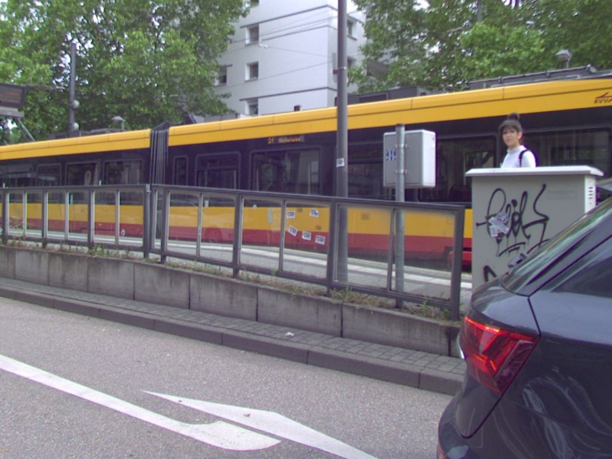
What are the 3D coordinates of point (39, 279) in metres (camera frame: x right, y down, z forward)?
(-3.98, 0.74, 8.27)

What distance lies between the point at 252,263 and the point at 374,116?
643cm

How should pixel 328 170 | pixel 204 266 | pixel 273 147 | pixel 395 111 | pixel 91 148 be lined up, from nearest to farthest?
pixel 204 266, pixel 395 111, pixel 328 170, pixel 273 147, pixel 91 148

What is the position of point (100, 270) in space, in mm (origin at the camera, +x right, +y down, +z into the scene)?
(-2709, 533, 7412)

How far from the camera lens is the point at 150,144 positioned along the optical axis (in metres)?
15.5

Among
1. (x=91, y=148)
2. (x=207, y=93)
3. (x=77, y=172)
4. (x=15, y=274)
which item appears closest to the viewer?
(x=15, y=274)

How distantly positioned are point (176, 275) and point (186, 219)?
8.28m

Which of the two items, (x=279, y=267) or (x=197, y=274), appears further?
(x=279, y=267)

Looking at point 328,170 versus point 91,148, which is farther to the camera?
point 91,148

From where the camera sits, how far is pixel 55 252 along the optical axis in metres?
8.00

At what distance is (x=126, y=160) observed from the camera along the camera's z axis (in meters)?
16.0

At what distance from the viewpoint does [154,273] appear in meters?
6.82

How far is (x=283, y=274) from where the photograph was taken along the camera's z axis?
19.3 ft

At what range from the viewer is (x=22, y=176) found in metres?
23.3

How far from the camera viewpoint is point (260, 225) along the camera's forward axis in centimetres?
1340

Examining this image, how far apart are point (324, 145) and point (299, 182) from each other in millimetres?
3194

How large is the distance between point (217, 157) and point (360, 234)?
4.40 meters

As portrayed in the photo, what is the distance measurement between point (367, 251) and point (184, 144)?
5855 mm

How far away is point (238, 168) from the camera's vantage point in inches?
664

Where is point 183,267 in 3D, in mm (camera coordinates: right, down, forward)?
(-1444, 440, 6720)

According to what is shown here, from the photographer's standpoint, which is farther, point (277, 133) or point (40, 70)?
point (40, 70)

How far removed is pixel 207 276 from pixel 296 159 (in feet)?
32.3

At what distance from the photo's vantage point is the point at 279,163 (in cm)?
1610
